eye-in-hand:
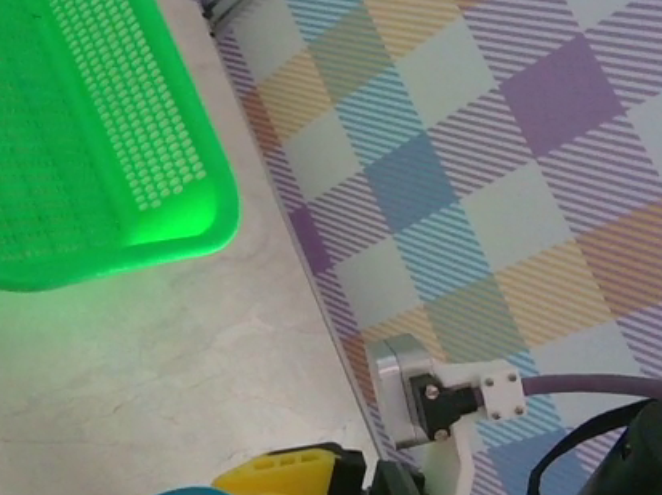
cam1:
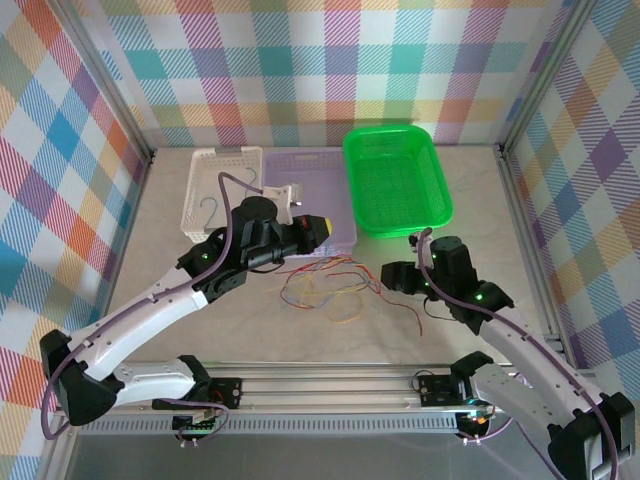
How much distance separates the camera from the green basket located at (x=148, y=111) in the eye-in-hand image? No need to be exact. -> 0.51 m
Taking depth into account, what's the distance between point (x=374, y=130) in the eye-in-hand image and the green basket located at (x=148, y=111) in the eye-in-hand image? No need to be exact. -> 0.32 m
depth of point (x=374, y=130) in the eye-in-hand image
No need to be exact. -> 0.76 m
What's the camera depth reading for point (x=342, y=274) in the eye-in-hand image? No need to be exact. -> 0.79 m
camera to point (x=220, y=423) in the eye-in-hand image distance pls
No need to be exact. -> 0.51 m
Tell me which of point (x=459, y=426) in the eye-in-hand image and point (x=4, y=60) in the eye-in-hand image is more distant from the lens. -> Point (x=4, y=60) in the eye-in-hand image
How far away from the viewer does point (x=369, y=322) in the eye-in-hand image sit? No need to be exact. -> 0.77 m
